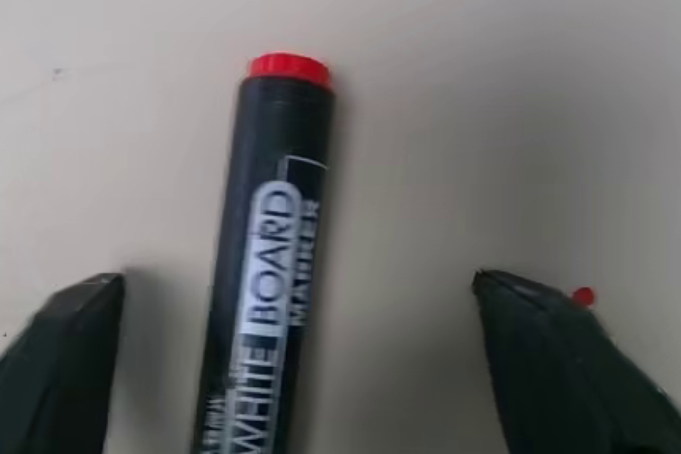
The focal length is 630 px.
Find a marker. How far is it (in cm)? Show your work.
Position in the image: (272, 213)
Edge pixels: (213, 291), (309, 304)
Size in pixels = sqrt((309 - 213)^2 + (304 - 291)^2) = 97 px
Actual size ≈ 1.8 cm
Distance = focal length * actual size / size in pixels = 630 * 1.8 / 97 = 11.7 cm
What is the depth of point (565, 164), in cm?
11.9
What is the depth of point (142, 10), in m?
0.125
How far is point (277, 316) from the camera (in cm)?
11.2
